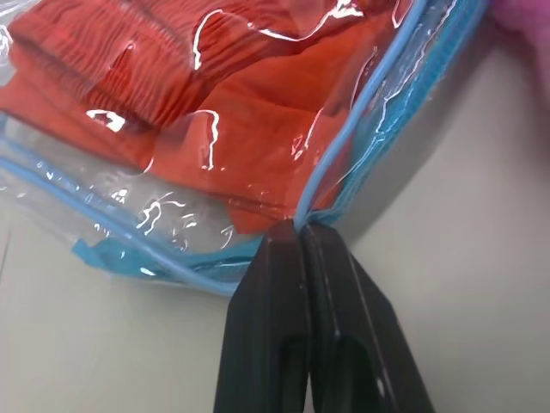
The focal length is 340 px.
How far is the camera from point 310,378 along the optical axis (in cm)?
6.5

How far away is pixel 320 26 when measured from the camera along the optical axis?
10.8cm

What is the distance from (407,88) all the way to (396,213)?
0.126ft

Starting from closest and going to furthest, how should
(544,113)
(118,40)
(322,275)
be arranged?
1. (322,275)
2. (544,113)
3. (118,40)

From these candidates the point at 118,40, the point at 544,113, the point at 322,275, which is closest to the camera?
the point at 322,275

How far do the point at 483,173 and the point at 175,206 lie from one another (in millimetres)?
103

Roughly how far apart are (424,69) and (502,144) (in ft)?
0.105

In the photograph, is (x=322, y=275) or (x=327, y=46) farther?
(x=327, y=46)

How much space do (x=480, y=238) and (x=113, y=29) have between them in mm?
149

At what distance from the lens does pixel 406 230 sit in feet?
0.337

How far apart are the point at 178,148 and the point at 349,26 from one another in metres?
0.071

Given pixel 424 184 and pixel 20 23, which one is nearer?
pixel 424 184

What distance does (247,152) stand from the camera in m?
0.112

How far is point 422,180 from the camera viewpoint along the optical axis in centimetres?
10.3

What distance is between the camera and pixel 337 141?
99 millimetres

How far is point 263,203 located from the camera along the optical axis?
0.348ft

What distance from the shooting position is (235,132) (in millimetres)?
113

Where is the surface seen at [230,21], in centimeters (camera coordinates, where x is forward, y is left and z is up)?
(11.7, 1.6, 6.5)

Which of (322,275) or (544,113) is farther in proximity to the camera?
(544,113)

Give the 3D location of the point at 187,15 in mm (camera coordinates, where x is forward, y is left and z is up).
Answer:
(121, 32, 70)

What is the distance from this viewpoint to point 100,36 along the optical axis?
0.430ft

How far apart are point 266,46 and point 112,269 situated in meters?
0.100

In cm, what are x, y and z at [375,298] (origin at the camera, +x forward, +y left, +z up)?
(6.4, -1.9, -1.7)
